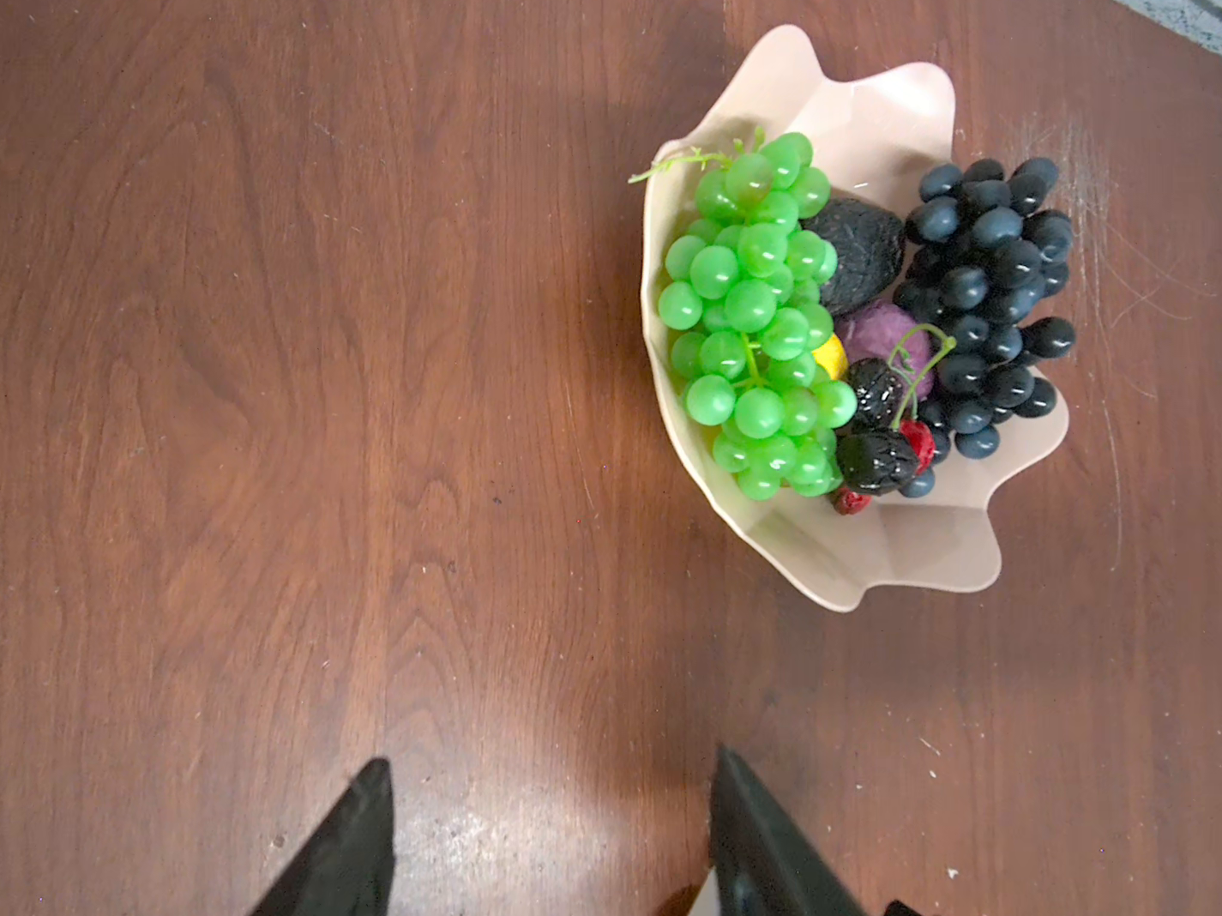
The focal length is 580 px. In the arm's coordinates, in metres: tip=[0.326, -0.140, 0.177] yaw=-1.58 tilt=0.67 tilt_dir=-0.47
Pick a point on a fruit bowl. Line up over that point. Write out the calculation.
Fruit bowl: pixel (875, 123)
Going straight down, the gripper lands at: (427, 625)
Offset right in the image ~ 0.215 m
Offset up in the image ~ 0.229 m
Image right, in the arm's axes = (cos(yaw), sin(yaw)) = (cos(-1.58), sin(-1.58)) = (-0.009, -1.000)
Image up, in the arm's axes = (-sin(yaw), cos(yaw)) = (1.000, -0.009)
Move = offset right * image right + offset up * image up = 0.215 * (-0.009, -1.000) + 0.229 * (1.000, -0.009) = (0.227, -0.217) m
Goal = tip + move = (0.326, -0.140) + (0.227, -0.217) = (0.553, -0.357) m
Distance to move = sqrt(0.227**2 + (-0.217)**2) = 0.314 m
Lined up before moving (within 0.02 m)? 0.314 >= 0.02, so no
